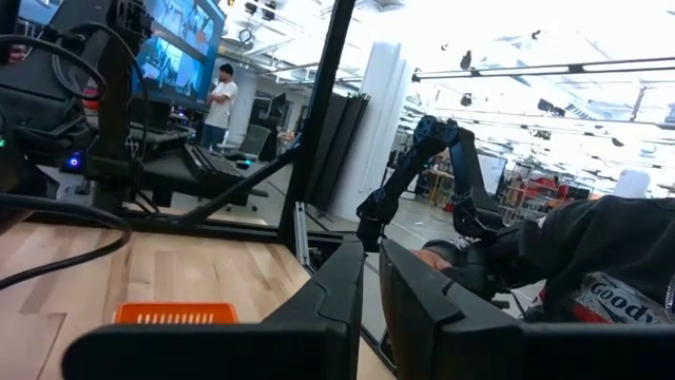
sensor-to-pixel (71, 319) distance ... 34 centimetres.
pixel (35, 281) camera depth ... 38 centimetres.
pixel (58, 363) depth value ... 29 centimetres.
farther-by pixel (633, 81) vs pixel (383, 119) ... 67 centimetres.
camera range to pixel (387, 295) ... 9 centimetres.
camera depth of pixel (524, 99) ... 415 centimetres.
